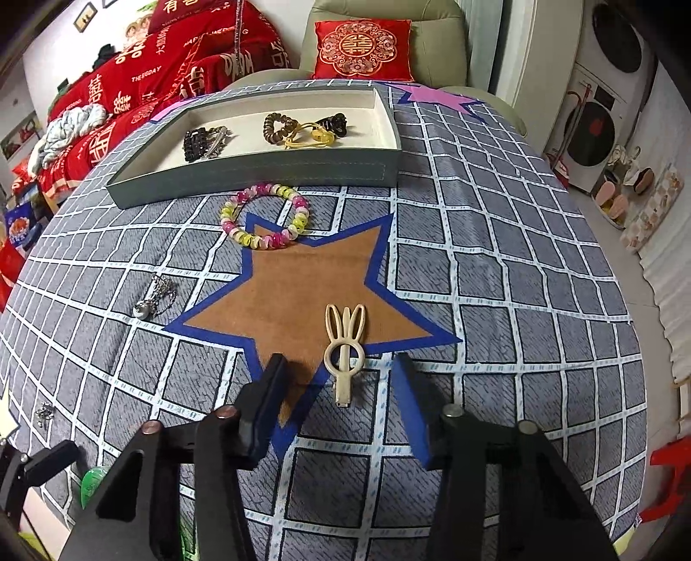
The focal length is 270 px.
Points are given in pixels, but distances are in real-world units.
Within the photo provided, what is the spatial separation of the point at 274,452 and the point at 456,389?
0.09m

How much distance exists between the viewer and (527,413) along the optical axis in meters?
0.11

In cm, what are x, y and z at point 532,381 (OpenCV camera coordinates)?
(11.1, 5.0, 11.6)

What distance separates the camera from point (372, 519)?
0.09 m

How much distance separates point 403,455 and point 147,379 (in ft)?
0.47

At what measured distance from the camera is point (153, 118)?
1.314 ft

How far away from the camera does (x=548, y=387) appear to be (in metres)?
0.11

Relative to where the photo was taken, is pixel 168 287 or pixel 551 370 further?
pixel 168 287

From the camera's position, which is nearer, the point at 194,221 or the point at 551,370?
the point at 551,370

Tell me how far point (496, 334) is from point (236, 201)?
20.5 centimetres

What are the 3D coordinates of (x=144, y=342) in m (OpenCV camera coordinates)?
(-0.122, 0.030, 0.133)

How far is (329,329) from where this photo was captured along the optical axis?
13.5 centimetres

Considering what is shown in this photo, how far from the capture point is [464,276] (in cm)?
15.5

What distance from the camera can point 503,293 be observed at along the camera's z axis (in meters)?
0.15

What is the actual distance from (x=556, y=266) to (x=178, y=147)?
1.457 ft

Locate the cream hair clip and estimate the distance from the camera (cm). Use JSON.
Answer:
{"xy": [344, 350], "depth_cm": 13.0}

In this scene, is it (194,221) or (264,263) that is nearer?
(264,263)

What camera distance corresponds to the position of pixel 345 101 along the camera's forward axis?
300 mm

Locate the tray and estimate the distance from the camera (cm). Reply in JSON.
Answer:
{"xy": [259, 173], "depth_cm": 18.9}
